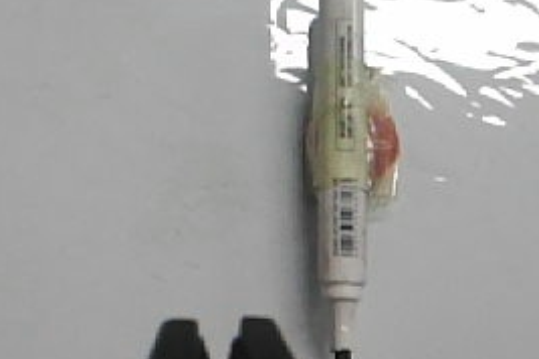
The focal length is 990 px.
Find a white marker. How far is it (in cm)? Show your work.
Position in the image: (340, 75)
Edge pixels: (311, 159), (368, 159)
Span in pixels = 368 − 311 = 57 px
Actual span ≈ 1.7 cm
Distance = focal length × actual span / span in pixels = 990 × 1.7 / 57 = 29.5 cm
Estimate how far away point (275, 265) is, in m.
0.315
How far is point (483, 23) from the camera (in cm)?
35.1
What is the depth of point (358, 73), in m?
0.314
